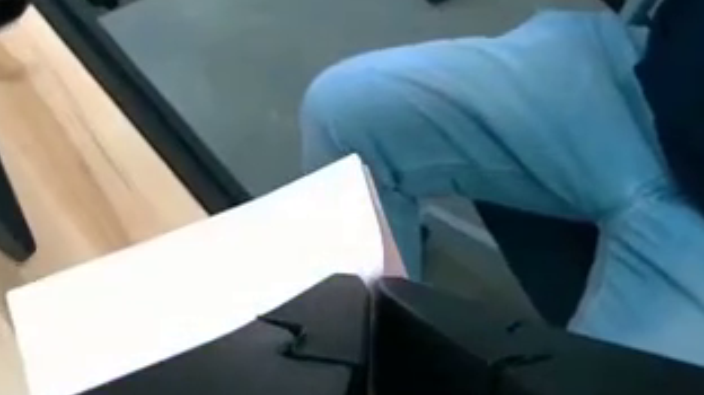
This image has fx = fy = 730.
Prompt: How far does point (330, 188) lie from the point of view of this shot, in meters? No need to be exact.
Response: 0.12 m.

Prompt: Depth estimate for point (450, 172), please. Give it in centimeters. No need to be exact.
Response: Maybe 72 cm.

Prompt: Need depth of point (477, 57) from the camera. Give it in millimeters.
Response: Point (477, 57) sits about 702 mm away.

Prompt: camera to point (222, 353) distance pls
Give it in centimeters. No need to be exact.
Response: That's 7 cm.

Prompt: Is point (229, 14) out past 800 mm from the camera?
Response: yes

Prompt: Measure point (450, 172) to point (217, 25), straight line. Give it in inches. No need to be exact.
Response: About 35 in apart.

